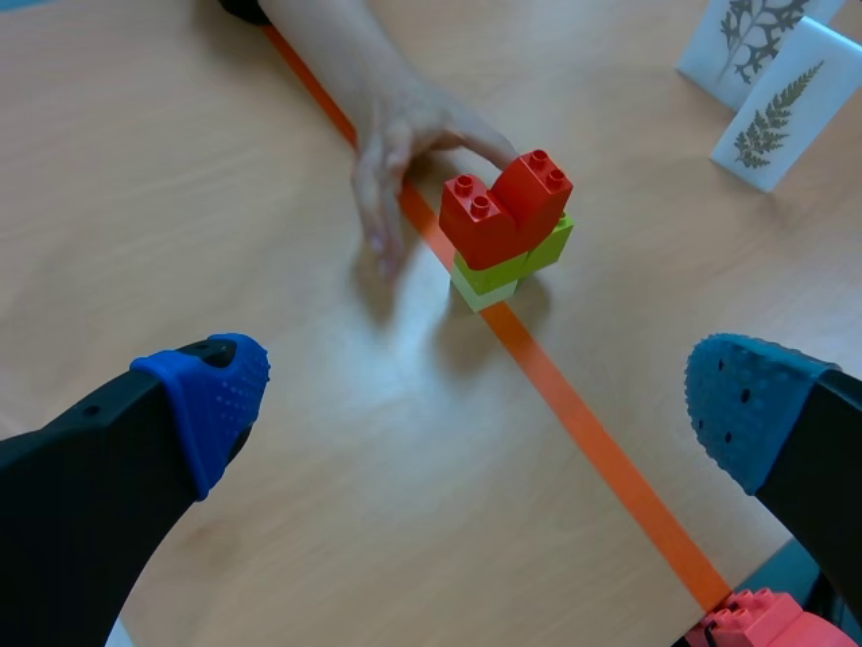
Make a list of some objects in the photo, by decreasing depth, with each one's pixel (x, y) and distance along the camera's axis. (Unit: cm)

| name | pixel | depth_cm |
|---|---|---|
| white card with plant print | [734, 42] | 44.5 |
| white card with plant print | [818, 69] | 35.4 |
| red and green toy block stack | [503, 233] | 28.6 |
| orange tape strip | [691, 565] | 28.4 |

